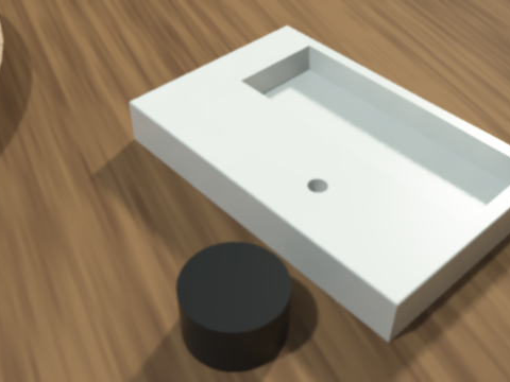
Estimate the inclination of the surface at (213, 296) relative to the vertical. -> approximately 90°
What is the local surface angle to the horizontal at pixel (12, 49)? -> approximately 0°
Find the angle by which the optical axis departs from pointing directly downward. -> approximately 46°
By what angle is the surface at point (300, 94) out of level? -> approximately 0°
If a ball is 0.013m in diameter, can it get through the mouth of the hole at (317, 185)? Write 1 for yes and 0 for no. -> 0
